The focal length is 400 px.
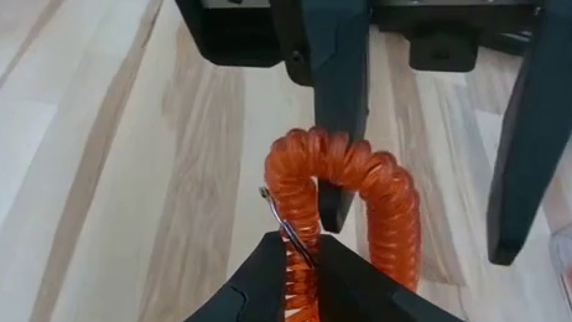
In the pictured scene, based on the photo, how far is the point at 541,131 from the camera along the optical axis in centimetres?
9.4

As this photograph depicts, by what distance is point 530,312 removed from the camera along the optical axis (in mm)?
290

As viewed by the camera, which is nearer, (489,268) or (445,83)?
(489,268)

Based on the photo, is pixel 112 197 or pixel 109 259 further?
pixel 112 197

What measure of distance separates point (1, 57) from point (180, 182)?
0.162m

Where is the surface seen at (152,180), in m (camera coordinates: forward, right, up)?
(0.262, -0.089, -0.013)

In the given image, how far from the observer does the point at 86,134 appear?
26.6 cm

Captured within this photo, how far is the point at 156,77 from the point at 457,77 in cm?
30.0

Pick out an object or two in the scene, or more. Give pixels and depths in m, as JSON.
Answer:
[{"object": "red keychain", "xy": [394, 217], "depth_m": 0.096}]

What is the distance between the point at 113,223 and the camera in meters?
0.237

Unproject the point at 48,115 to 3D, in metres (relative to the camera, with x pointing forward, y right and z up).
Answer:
(0.266, -0.162, 0.031)

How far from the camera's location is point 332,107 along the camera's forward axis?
106mm

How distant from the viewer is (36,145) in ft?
0.823

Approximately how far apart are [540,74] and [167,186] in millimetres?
219

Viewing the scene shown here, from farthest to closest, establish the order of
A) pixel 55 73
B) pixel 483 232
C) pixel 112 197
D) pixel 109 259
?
1. pixel 483 232
2. pixel 55 73
3. pixel 112 197
4. pixel 109 259

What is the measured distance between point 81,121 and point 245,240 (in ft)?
0.460

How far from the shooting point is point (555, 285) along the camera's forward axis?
0.310 metres

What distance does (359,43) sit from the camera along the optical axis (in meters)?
0.103
